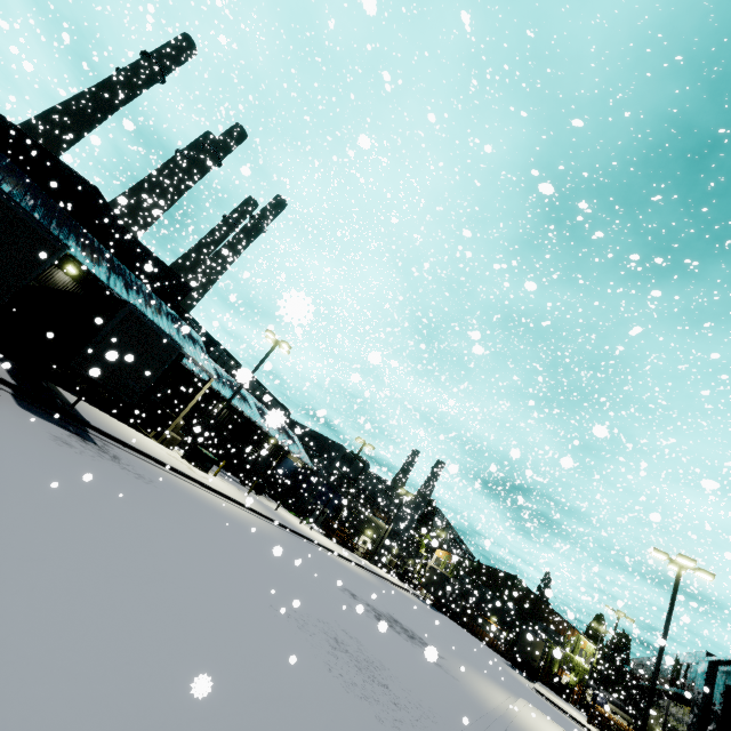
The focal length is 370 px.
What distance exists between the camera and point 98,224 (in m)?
24.2

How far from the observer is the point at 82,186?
23.1m

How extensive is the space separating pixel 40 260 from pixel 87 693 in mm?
11826

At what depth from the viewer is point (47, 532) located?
5.76m

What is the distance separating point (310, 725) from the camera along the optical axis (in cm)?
548

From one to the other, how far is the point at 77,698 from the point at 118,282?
23857 millimetres

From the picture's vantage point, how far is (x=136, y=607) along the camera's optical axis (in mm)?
5438

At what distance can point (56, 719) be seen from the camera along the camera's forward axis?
3146 millimetres

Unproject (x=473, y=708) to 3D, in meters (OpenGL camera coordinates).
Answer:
(3.77, -11.97, -12.75)

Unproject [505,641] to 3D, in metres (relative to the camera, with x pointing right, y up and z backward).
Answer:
(20.28, -39.97, -52.97)

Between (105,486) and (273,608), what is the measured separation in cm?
543

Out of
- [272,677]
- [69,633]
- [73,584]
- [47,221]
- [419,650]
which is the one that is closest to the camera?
[69,633]

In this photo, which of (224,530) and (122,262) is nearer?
(224,530)

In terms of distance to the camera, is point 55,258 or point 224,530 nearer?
point 55,258

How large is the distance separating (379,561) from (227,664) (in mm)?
47547

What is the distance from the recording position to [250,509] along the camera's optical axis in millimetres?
22109

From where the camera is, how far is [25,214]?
10406 mm

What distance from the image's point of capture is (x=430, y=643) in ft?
65.1

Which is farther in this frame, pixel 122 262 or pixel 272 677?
pixel 122 262

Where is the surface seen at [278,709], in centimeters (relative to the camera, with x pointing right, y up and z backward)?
(-127, -501, -532)

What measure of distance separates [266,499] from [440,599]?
27117 millimetres

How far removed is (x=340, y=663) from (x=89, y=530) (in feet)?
20.8

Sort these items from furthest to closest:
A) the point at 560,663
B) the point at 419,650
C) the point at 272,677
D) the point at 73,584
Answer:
the point at 560,663 → the point at 419,650 → the point at 272,677 → the point at 73,584
